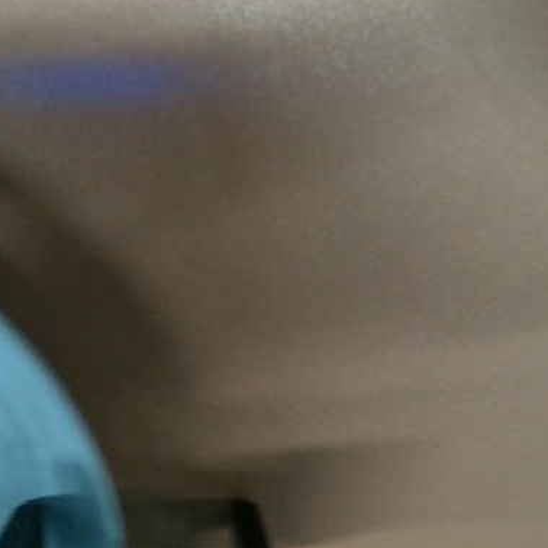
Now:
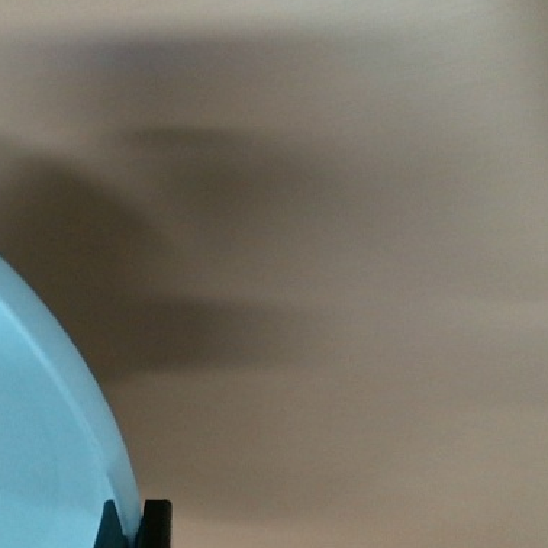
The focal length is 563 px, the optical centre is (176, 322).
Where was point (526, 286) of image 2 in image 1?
[518, 313]
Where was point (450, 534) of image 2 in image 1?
out of view
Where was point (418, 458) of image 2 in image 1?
out of view
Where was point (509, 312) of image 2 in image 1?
[499, 360]
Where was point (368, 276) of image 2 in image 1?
[256, 347]
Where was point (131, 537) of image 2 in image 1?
on the gripper
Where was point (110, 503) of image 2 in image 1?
on the gripper
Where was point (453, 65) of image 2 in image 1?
out of view
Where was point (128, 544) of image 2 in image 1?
on the gripper
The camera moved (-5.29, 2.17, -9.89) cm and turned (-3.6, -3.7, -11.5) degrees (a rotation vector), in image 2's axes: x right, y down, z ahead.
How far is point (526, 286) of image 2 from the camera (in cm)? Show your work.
In image 1: (518, 313)
Lens distortion: small
Without the rotation = (518, 313) rotated by (3.6, 3.7, 11.5) degrees = (568, 352)
Shift in y = 352 - 286 = 66 px
Pixels from centre = 352 - 322 = 30 px
Depth = (focal length · move down - pixels from centre · move ahead) / shift = (563 · 2.17 - 30 · (-9.89)) / 66 = (1221.71 - (-296.7)) / 66 = 1518.41 / 66 = 23.0 cm
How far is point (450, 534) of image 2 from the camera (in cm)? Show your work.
In image 1: out of view, so can't triangulate
Depth by eye ≈ 28.7 cm
